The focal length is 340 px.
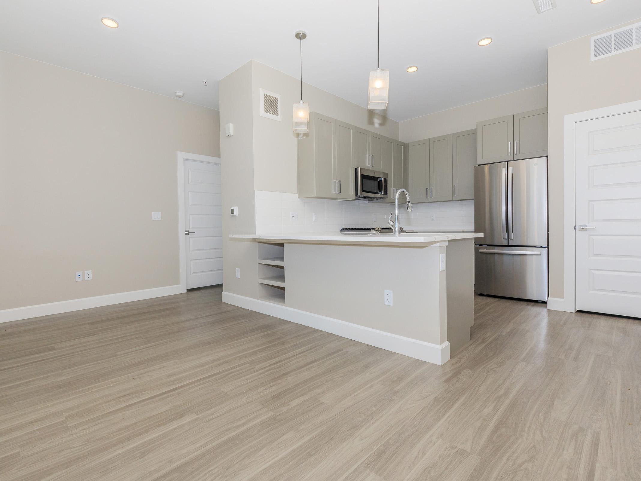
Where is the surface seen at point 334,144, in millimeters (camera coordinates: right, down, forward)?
(192, -1300, 4538)

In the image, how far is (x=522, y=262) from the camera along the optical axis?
4166 mm

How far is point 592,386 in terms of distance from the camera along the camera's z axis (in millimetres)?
1977

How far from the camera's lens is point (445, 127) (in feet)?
18.6

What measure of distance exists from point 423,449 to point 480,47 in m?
3.95

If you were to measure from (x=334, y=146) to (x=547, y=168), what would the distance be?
2.56m

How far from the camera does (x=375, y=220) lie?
19.7 ft

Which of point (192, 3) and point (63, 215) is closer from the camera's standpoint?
point (192, 3)

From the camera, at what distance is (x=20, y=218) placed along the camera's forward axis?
372 centimetres

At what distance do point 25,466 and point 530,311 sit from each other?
4216 millimetres

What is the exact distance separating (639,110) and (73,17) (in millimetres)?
5344

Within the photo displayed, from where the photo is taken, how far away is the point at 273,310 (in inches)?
144

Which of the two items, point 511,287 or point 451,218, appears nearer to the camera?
point 511,287

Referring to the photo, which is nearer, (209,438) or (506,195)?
(209,438)

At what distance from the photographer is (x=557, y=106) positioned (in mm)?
3632

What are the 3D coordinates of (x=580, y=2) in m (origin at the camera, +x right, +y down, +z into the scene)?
(2.27, -2.08, 2.92)

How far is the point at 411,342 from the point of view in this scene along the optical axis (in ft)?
8.03

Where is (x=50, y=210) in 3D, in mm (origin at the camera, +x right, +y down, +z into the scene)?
(-3147, -349, 3923)

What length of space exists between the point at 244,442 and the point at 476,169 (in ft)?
14.5

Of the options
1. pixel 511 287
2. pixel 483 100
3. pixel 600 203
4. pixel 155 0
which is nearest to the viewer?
pixel 155 0

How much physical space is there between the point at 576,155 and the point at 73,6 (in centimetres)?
499

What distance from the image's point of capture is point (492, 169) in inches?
175

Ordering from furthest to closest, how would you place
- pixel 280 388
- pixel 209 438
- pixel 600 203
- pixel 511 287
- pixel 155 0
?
pixel 511 287
pixel 600 203
pixel 155 0
pixel 280 388
pixel 209 438
